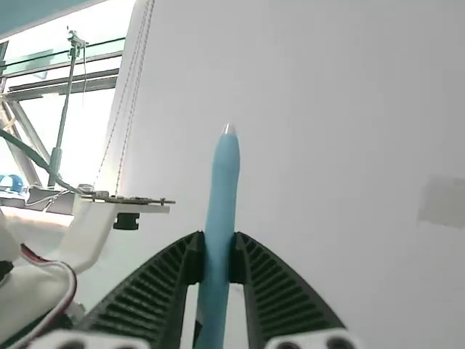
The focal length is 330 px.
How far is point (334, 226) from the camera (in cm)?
44.4
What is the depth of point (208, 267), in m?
0.124
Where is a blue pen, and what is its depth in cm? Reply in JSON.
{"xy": [221, 189], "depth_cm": 12.9}
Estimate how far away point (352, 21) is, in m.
0.481
